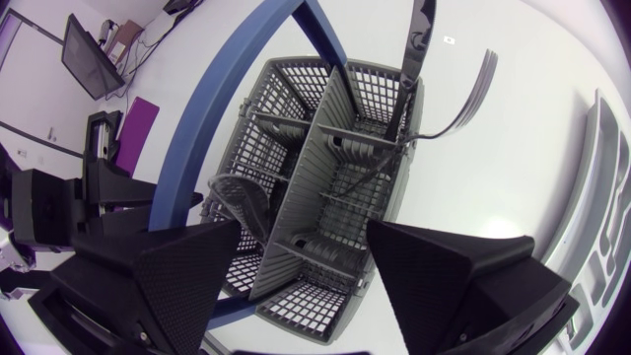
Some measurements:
Estimate the real-world distance between the point at [151, 38] and the fork at pixel [470, 103].
46.3 in
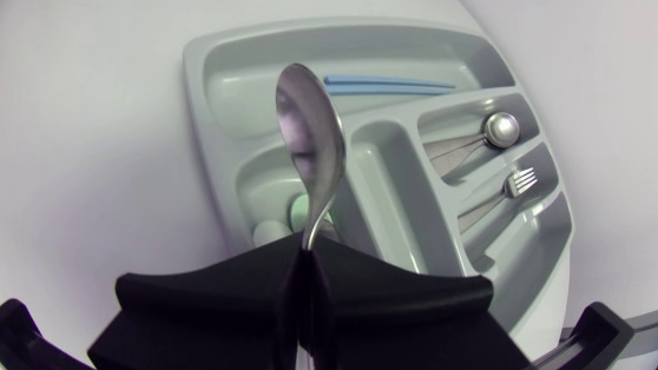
Estimate the real-world distance between the fork at pixel [515, 182] and the thin blue stick at pixel [389, 81].
7.3 in
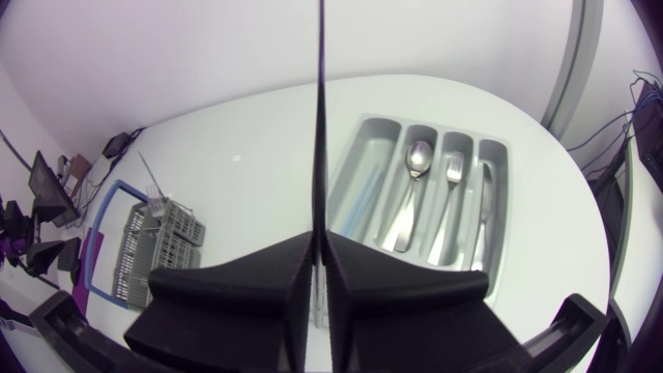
Estimate the real-world distance between the point at [193, 38] and the spoon at pixel [416, 159].
27.7 in
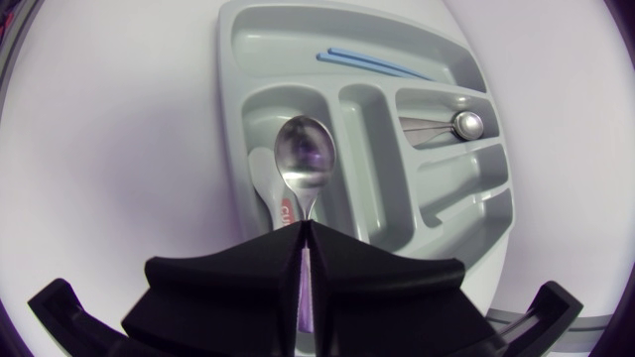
Estimate the real-world distance between the spoon at pixel [305, 154] and the point at [388, 236].
4.0 in
